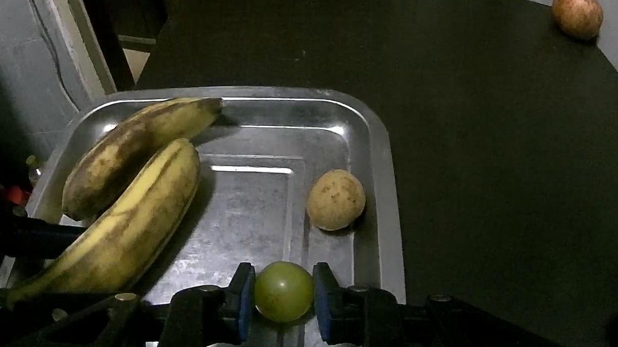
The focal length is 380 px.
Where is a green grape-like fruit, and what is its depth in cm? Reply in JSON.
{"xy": [283, 292], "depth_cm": 13.8}
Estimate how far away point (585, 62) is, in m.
0.283
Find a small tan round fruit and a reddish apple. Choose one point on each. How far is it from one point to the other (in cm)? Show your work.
Small tan round fruit: pixel (336, 199), depth ≈ 17.1 cm
Reddish apple: pixel (577, 11), depth ≈ 27.8 cm
Offset across the image ≈ 34.4 cm
Depth offset = 27.8 - 17.1 = 10.7 cm
Distance = √(offset across the image² + depth offset²) = √(34.4² + 10.7²) = 36.0 cm
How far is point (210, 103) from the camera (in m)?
0.207
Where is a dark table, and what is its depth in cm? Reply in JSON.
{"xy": [481, 118], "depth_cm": 23.5}
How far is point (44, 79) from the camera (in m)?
0.765
